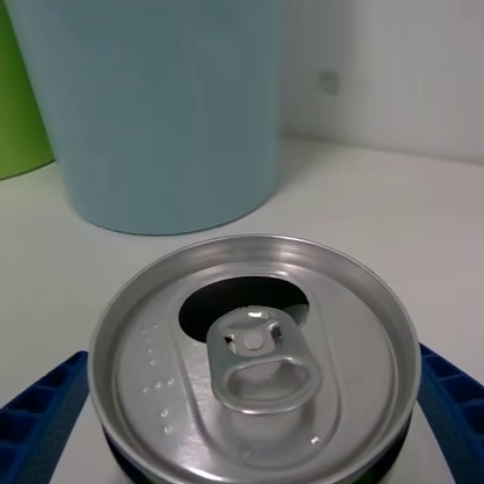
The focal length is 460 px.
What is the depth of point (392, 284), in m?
0.23
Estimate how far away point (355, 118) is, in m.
0.35
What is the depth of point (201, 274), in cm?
9.2
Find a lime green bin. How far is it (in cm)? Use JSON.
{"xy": [7, 128], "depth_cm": 31.4}
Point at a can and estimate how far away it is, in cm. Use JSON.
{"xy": [247, 417], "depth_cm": 6.5}
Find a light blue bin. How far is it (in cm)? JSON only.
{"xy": [146, 30], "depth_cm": 20.3}
